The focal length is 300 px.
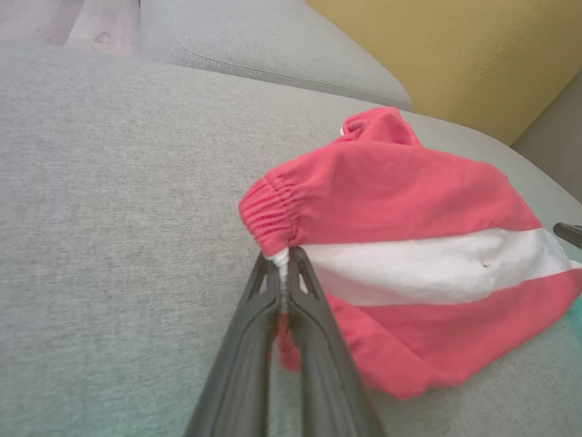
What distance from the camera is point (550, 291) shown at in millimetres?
203

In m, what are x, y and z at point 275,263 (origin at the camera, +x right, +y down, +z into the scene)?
(-0.005, 0.014, 0.090)

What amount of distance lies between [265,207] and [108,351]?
80 mm

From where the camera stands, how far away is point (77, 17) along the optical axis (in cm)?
122.4

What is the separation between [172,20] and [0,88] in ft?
1.463

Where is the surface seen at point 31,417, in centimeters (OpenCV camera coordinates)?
(-8.3, 6.4, 8.5)

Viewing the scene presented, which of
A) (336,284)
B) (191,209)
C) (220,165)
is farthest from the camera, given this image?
(220,165)

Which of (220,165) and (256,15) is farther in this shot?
(256,15)

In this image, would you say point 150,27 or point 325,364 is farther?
point 150,27

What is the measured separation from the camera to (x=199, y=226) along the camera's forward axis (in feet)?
0.508

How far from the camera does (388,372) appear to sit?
0.105m

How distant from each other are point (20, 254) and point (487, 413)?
0.232 metres

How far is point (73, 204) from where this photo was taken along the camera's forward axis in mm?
139

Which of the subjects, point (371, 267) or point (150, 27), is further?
point (150, 27)

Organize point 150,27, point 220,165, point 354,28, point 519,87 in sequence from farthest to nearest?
point 354,28
point 519,87
point 150,27
point 220,165

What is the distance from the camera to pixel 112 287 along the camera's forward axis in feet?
0.391

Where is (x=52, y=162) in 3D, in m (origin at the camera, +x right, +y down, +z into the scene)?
(-0.127, -0.030, 0.151)

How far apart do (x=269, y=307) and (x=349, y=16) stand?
3.748 feet

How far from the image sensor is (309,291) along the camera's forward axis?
87 millimetres

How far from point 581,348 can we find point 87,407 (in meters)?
0.308

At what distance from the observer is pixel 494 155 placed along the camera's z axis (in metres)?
0.449

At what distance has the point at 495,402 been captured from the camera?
0.152 metres

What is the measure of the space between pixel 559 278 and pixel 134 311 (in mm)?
271
